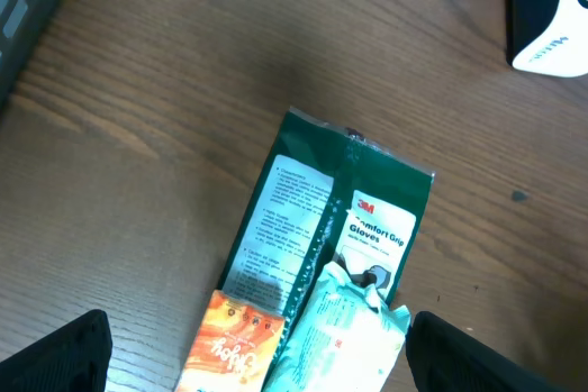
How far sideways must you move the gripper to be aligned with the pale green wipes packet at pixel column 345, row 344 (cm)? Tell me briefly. Best guess: 6.2 cm right.
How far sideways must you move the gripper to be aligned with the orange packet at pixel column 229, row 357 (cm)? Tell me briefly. Best guess: 1.6 cm left.
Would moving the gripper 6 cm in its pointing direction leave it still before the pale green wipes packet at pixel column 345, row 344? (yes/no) yes
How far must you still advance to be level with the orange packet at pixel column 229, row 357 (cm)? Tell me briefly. About 9.4 cm.
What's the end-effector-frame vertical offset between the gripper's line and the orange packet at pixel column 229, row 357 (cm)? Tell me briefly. Looks like 11.8 cm down.
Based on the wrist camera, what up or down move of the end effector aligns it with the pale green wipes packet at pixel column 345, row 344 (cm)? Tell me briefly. Estimate: 12.3 cm down.
